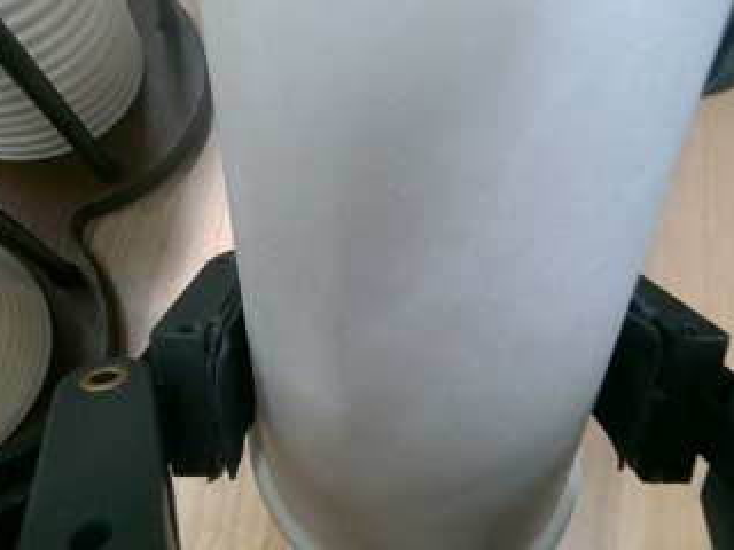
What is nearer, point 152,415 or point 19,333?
point 152,415

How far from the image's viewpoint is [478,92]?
0.040m

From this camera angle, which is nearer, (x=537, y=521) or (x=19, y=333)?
(x=537, y=521)

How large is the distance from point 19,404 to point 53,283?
1.42 inches

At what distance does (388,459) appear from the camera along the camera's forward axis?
66mm

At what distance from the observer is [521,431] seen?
6.4 centimetres

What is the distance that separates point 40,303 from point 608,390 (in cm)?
14.9

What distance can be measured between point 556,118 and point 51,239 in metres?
0.162

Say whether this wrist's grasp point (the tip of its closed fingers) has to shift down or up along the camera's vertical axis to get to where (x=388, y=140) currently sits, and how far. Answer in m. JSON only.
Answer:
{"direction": "up", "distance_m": 0.018}

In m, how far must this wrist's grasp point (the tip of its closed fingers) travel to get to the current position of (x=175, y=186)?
0.109

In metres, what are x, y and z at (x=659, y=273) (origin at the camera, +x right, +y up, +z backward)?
(0.116, 0.000, -0.199)

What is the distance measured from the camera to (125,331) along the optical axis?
0.530 ft

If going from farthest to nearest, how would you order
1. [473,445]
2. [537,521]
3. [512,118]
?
[537,521] > [473,445] > [512,118]

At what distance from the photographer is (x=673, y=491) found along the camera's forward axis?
0.175 m

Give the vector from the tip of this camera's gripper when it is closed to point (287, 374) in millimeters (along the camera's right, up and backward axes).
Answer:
(-19, -7, 47)

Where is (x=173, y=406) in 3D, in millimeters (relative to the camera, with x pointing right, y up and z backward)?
(-28, -19, -71)

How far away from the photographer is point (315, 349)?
0.060m

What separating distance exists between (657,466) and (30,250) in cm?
14.6

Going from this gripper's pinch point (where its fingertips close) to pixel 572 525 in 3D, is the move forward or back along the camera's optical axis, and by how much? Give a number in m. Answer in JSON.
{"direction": "forward", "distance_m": 0.054}

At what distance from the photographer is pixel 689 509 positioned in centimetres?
17.3

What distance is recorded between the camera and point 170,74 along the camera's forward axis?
0.589 feet

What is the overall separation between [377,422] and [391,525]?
0.022 meters

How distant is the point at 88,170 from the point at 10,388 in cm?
7.4

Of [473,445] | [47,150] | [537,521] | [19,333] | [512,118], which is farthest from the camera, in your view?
[47,150]

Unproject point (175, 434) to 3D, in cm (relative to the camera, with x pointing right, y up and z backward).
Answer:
(-2.8, -2.4, -7.2)

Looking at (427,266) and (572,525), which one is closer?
(427,266)

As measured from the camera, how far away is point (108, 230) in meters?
0.170
